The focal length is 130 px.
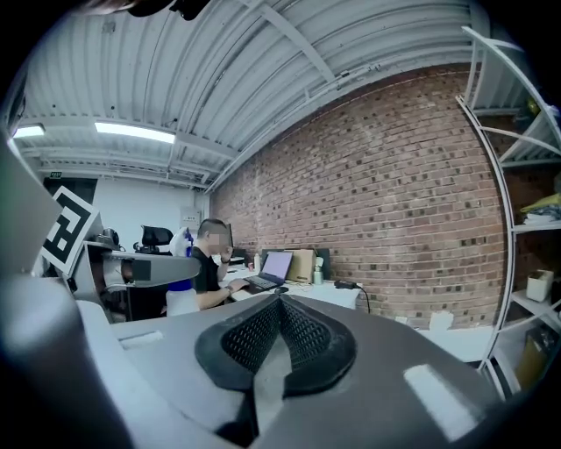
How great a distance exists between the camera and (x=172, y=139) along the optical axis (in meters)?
1.284

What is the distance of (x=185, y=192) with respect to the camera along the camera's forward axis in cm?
293.3

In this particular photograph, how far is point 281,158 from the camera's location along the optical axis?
150.4 cm

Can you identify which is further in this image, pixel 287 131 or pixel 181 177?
pixel 181 177

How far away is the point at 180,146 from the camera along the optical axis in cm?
185.0

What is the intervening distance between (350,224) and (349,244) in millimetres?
157

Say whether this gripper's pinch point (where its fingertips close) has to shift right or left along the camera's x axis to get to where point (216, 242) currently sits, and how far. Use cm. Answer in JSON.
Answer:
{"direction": "left", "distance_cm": 41.5}

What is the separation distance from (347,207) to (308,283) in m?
0.653

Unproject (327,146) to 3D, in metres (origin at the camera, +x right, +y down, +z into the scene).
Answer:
(0.435, -0.745, 1.105)

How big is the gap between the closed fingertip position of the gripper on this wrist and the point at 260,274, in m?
1.107

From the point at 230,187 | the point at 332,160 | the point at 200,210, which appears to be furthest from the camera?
the point at 200,210

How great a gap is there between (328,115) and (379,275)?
153.3 cm

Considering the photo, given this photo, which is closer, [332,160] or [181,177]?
[332,160]

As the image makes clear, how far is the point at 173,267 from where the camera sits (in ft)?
0.388

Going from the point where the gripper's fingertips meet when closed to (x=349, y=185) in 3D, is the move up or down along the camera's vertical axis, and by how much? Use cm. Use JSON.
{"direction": "up", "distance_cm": 37.1}

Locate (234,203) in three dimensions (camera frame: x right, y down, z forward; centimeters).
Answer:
(-82.9, -37.5, 226.4)

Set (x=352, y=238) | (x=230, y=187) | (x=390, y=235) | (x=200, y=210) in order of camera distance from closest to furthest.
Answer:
(x=390, y=235)
(x=352, y=238)
(x=230, y=187)
(x=200, y=210)

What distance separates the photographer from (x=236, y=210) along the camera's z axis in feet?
7.214

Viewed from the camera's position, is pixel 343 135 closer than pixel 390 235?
No

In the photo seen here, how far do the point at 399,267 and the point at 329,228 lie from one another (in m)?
0.607

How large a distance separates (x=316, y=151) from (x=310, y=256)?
999 mm

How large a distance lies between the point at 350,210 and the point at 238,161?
1.997 m

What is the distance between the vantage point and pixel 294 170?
136.1 cm

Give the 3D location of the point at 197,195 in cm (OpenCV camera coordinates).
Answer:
(-222.4, -79.7, 315.0)

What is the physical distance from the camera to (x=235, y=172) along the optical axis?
2332 millimetres

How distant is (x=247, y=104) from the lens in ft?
4.468

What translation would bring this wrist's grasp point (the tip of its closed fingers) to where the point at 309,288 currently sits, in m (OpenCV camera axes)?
(0.196, 0.365, 0.713)
